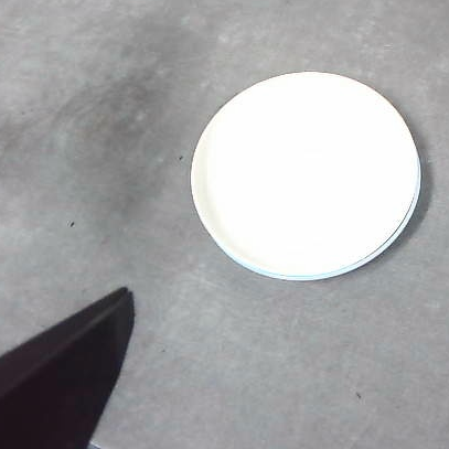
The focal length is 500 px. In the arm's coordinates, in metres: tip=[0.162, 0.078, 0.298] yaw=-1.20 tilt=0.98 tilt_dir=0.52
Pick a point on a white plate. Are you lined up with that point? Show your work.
White plate: at (305, 167)
Where the gripper would land if lowered straight down: (381, 445)
Error right in the picture: about -0.049 m
Error up in the picture: about 0.233 m
Picture right, in the arm's axes = (cos(yaw), sin(yaw)) = (cos(-1.20), sin(-1.20)) = (0.362, -0.932)
Picture up, in the arm's axes = (-sin(yaw), cos(yaw)) = (0.932, 0.362)
Move = error right * picture right + error up * picture up = -0.049 * (0.362, -0.932) + 0.233 * (0.932, 0.362) = (0.199, 0.130) m
New position = tip + move = (0.162, 0.078) + (0.199, 0.130) = (0.361, 0.208) m
Length of the move = sqrt(0.199^2 + 0.130^2) = 0.238 m
Lined up (within 0.02 m)? 0.238 >= 0.02, so no
